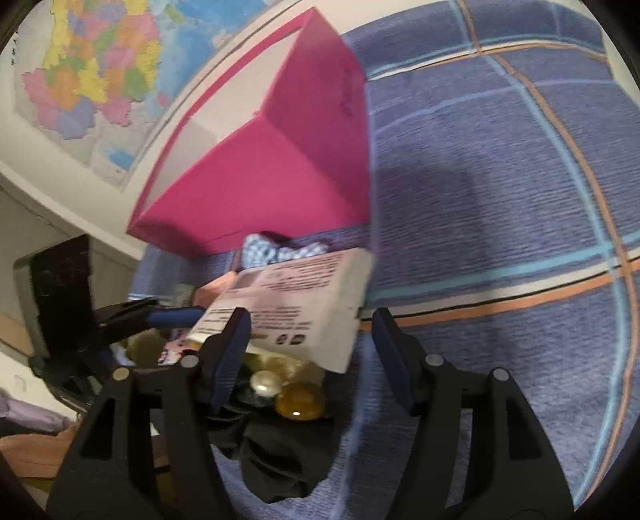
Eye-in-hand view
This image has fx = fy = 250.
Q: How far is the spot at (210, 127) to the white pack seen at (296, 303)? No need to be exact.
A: 39 centimetres
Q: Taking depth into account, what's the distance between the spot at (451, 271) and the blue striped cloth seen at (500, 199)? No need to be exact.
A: 5 centimetres
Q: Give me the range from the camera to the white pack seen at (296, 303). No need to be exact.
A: 13 centimetres
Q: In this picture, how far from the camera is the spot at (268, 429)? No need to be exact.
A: 9 centimetres
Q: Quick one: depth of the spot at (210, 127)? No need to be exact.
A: 37 centimetres
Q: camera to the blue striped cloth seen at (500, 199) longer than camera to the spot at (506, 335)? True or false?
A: true
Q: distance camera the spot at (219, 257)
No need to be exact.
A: 27 centimetres
